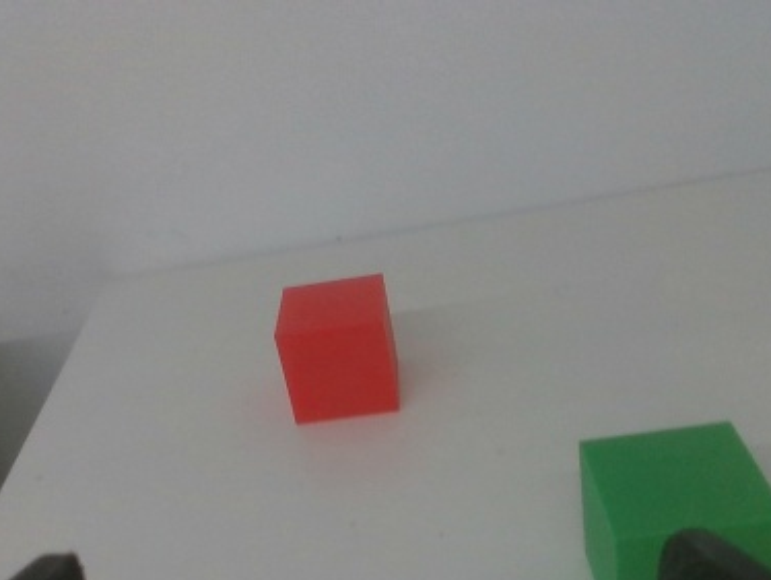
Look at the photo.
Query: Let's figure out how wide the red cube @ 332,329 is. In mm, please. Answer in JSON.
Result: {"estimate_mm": 50}
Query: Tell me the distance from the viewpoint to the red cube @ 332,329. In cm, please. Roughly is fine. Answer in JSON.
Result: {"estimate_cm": 41}
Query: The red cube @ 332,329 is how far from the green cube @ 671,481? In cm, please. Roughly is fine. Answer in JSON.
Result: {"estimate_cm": 17}
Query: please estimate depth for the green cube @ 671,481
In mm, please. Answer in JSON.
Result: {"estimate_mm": 290}
